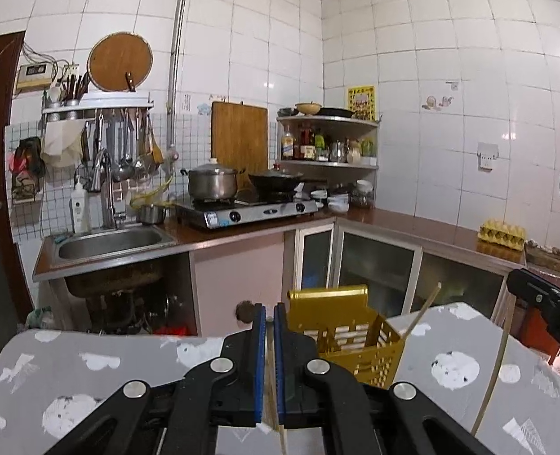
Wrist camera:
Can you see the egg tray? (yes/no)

yes

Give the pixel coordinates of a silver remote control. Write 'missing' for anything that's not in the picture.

missing

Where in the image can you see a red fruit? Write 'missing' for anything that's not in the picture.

missing

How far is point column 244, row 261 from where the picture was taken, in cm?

128.5 cm

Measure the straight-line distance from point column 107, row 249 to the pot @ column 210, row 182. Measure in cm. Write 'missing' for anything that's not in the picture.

55.9 cm

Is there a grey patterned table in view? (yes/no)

yes

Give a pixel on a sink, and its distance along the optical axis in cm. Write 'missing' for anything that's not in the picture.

column 111, row 240, 103.7 cm

